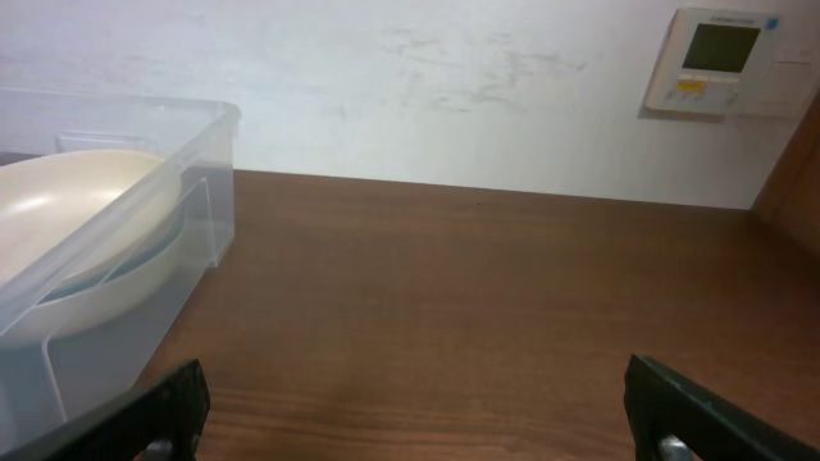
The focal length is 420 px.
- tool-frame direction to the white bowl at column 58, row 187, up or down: Down.
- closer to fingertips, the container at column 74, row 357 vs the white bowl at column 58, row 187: The container.
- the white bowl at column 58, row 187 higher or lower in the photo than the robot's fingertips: Higher.
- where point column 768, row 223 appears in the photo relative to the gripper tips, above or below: Above.
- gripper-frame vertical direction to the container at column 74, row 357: Down.
